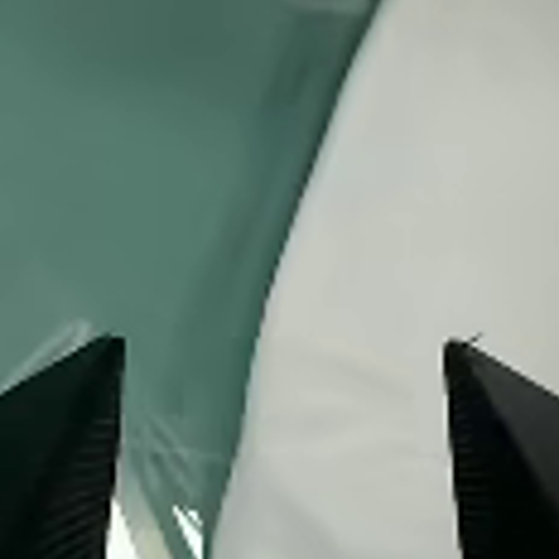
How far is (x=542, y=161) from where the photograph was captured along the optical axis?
306mm

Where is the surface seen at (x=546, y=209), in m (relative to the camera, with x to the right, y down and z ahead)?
(0.073, -0.019, 0.315)

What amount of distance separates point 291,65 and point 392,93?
0.03 meters

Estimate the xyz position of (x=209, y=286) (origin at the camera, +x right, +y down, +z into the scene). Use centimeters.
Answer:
(-1.6, 0.2, 27.4)

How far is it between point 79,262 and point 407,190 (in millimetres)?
83

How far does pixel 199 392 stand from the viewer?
0.941 ft

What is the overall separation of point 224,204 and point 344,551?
0.12 metres

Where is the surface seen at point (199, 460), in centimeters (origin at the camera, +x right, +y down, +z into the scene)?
(-2.0, 4.6, 29.6)

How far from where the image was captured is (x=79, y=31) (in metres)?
0.23

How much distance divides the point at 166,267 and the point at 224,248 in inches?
0.57

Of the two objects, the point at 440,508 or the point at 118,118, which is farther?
the point at 440,508

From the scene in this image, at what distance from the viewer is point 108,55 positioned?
23.9 cm

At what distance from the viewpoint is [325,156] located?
268 millimetres

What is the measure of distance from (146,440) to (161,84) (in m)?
0.09

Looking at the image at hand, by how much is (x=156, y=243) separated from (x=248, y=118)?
35 millimetres

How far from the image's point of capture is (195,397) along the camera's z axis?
28.7 cm

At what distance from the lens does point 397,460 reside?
0.33m

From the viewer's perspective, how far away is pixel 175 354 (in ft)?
0.91

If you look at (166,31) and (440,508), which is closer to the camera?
(166,31)

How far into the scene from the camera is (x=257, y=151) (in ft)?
0.86
